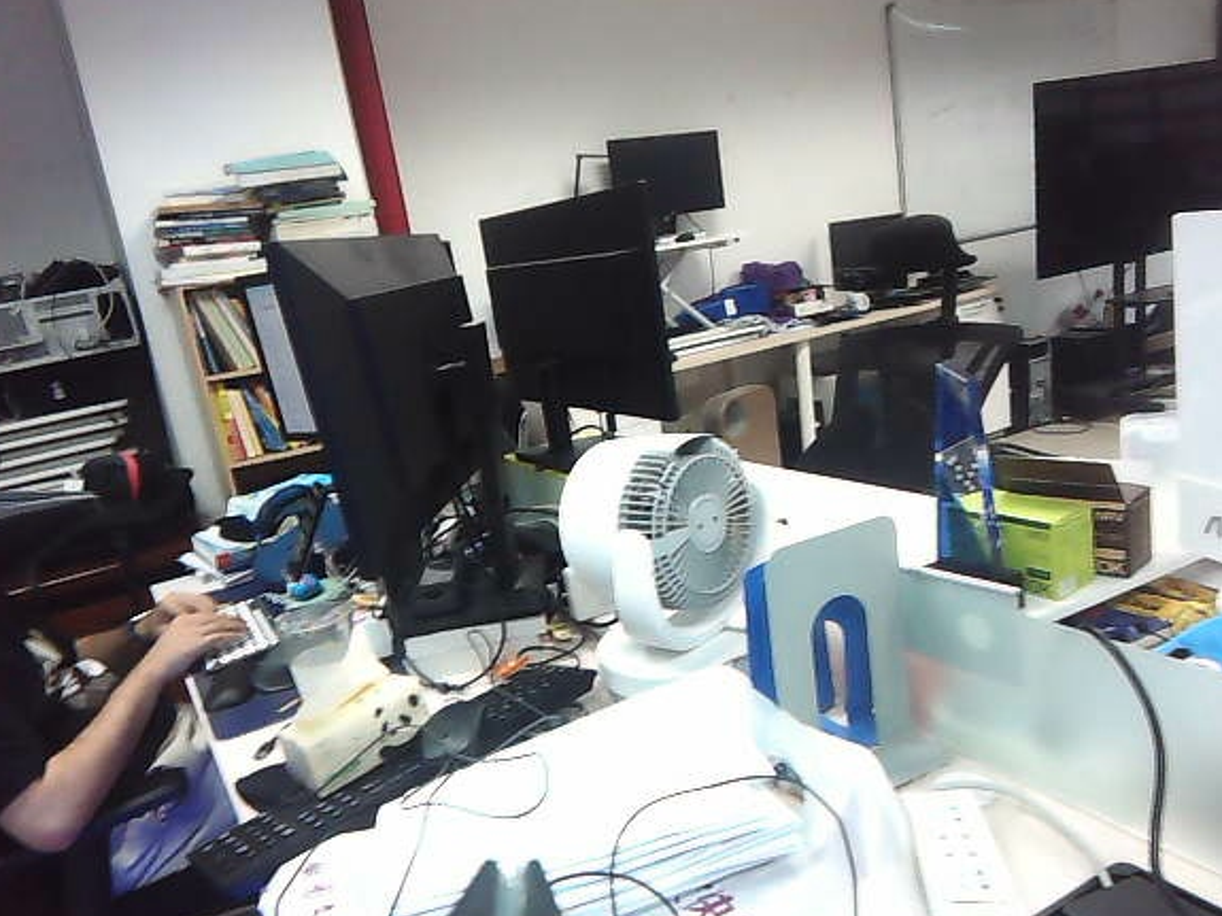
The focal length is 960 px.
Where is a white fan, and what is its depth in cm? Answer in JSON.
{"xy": [659, 511], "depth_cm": 101.6}
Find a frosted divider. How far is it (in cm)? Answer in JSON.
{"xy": [1023, 696], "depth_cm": 83.8}
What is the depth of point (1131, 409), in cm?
472.0
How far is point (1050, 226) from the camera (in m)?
4.38
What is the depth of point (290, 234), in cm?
295.2
